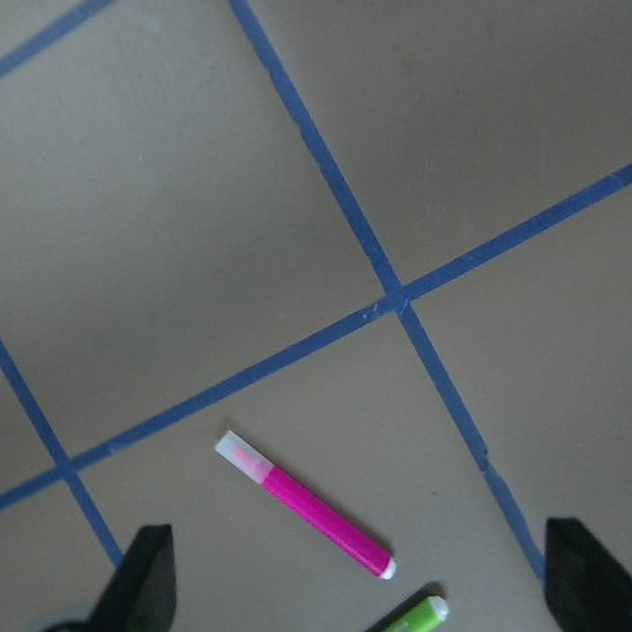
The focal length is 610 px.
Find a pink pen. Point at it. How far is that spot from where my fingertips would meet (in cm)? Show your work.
Where the fingertips would meet: pixel (355, 536), depth ~ 16.0 cm
Pink pen: pixel (233, 448), depth ~ 38.1 cm
Forward = object depth - fingertip depth = 38.1 - 16.0 = 22.1 cm
Right of the fingertips ~ -6.0 cm
Down from the fingertips ~ 2.5 cm
Straight-line distance = sqrt(forward**2 + right**2 + down**2) = sqrt(22.1**2 + (-6.0)**2 + 2.5**2) = 23.0 cm
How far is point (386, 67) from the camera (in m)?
0.346
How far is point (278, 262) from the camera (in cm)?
36.6
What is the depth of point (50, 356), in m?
0.391
